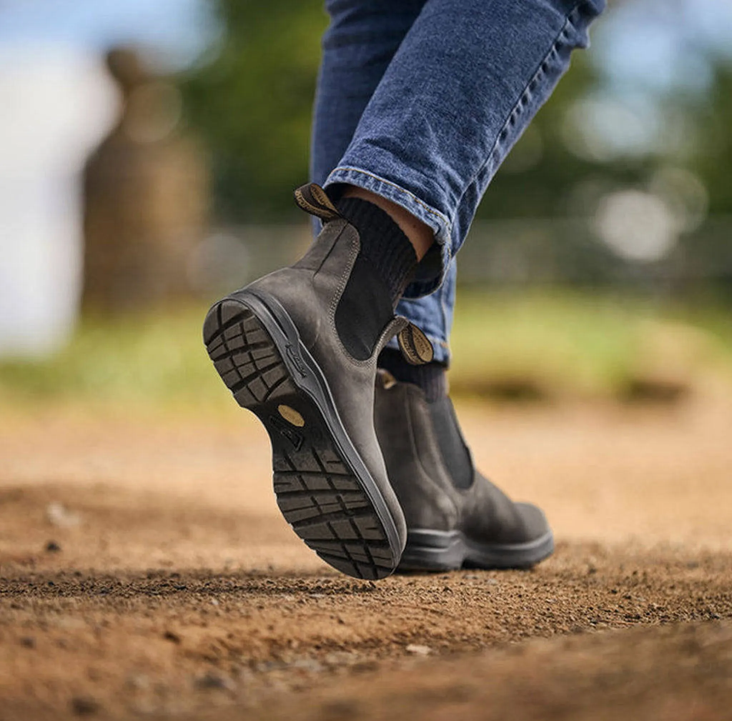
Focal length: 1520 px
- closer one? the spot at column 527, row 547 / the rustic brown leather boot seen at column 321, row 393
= rustic brown leather boot seen at column 321, row 393
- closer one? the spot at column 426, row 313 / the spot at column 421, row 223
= spot at column 421, row 223
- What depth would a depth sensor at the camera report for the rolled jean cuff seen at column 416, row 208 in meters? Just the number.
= 1.22
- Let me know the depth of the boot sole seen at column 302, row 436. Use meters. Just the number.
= 1.24
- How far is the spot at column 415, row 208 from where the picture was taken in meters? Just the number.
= 1.22
